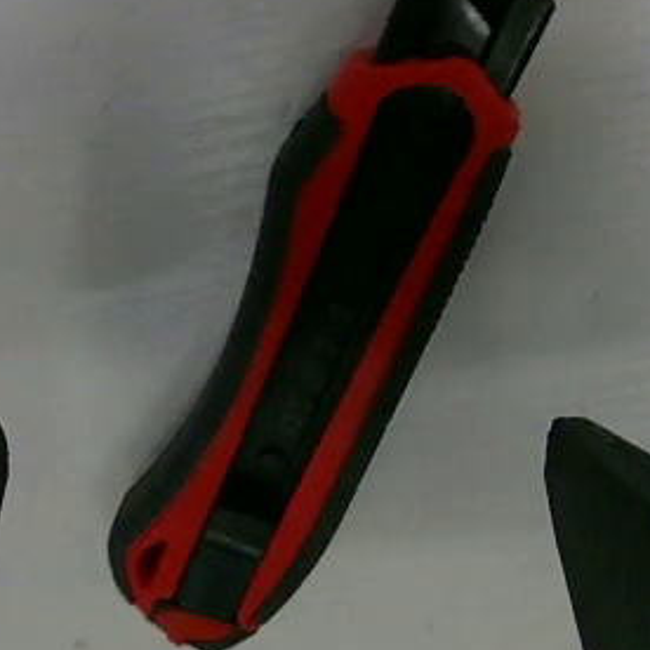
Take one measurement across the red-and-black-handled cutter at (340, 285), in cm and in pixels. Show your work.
Real size ≈ 3.3 cm
Edge pixels: (255, 247), (433, 328)
Size in pixels = √((433 − 255)² + (328 − 247)²) = 196 px
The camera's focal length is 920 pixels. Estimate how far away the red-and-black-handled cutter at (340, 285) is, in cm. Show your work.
Distance = focal length × real size / size in pixels = 920 × 3.3 / 196 = 15.5 cm
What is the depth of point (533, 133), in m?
0.145
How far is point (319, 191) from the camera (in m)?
0.142
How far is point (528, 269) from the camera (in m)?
0.159
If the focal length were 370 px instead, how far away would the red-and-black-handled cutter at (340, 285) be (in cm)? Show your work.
Distance = focal length × real size / size in pixels = 370 × 3.3 / 196 = 6.2 cm
